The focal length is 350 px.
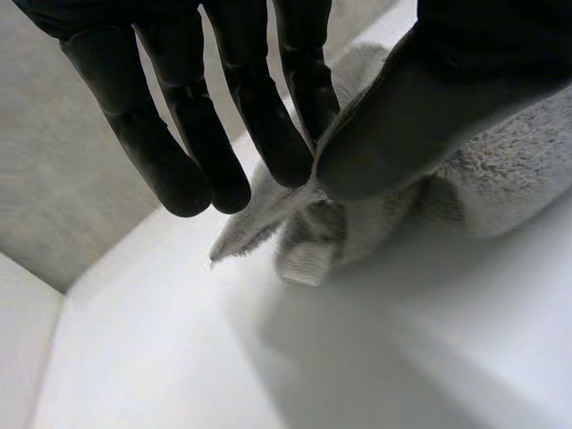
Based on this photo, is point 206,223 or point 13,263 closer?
point 206,223

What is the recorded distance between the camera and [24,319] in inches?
19.67

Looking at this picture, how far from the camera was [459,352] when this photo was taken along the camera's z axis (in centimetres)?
18.0

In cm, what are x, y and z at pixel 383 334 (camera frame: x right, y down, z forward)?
(5.8, 7.1, 21.0)

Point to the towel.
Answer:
(357,223)

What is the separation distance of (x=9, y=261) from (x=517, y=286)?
0.692 m

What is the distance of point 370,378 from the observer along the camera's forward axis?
19.8 cm

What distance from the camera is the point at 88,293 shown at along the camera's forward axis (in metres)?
0.556

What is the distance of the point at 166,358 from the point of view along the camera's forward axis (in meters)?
0.318

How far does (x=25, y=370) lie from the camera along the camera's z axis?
0.434m

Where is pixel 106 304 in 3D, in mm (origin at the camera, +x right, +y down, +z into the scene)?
(-250, 121, 484)

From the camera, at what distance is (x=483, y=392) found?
0.532 ft

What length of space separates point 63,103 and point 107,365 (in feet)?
1.407

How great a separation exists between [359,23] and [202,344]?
0.724 m

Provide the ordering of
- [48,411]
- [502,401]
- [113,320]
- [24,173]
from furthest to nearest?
[24,173], [113,320], [48,411], [502,401]

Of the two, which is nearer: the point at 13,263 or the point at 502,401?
the point at 502,401

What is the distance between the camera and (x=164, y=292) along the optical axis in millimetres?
409

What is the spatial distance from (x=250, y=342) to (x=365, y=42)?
0.627m
